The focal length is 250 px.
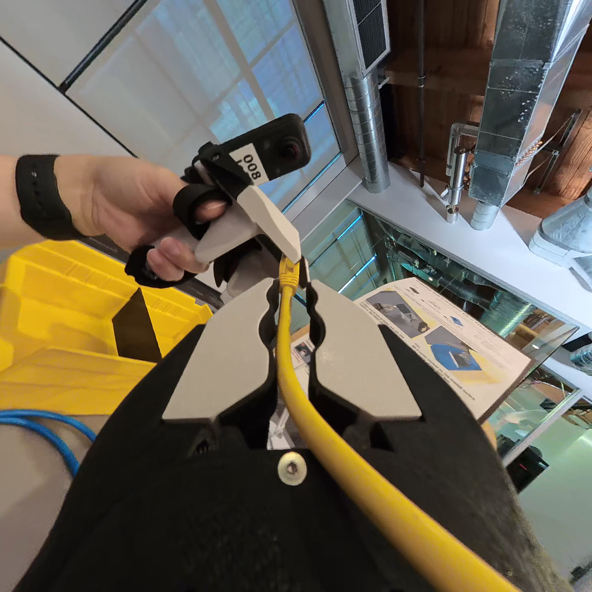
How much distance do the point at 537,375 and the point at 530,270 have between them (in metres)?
2.312

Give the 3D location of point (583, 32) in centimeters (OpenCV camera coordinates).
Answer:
(149.3, -137.0, 129.0)

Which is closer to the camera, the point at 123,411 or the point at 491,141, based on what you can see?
the point at 123,411

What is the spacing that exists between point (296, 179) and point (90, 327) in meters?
3.513

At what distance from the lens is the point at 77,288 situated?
1.223 ft

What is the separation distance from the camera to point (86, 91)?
190.4 centimetres

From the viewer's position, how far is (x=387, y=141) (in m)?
3.474

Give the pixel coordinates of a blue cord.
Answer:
(44, 430)

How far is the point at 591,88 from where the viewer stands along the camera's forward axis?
5.126ft

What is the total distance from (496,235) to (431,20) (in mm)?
2036

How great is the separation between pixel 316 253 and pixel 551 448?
14.774 ft

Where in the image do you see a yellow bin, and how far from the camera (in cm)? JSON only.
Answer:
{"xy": [64, 320], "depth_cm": 36.0}

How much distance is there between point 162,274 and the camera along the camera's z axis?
19.6 cm

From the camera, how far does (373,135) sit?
9.070 ft

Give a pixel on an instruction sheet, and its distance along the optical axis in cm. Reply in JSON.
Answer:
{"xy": [432, 346], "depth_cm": 46.0}

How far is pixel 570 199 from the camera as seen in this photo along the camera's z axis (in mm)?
2421

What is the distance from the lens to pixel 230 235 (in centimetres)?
15.5

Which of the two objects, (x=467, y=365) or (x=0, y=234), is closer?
(x=0, y=234)

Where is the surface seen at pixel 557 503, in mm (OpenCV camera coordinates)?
(3091, 2456, 2938)

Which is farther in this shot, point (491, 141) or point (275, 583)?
point (491, 141)
